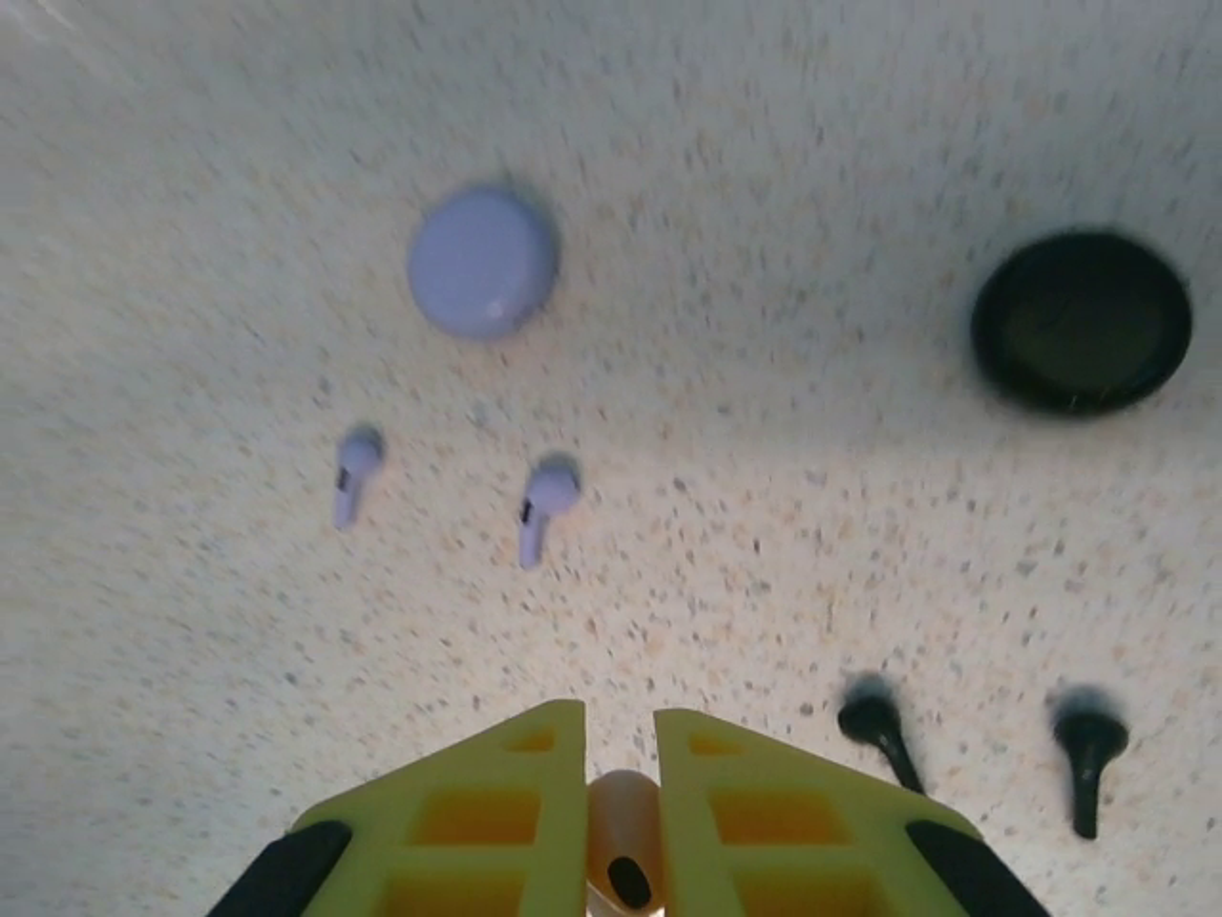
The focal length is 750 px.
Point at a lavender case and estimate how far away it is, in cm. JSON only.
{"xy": [482, 260], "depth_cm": 23.4}
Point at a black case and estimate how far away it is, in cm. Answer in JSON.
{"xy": [1083, 321], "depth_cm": 18.5}
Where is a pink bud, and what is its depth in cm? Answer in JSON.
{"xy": [621, 849], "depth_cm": 9.2}
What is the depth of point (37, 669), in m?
0.301
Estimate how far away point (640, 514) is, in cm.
23.2
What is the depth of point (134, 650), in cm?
28.6
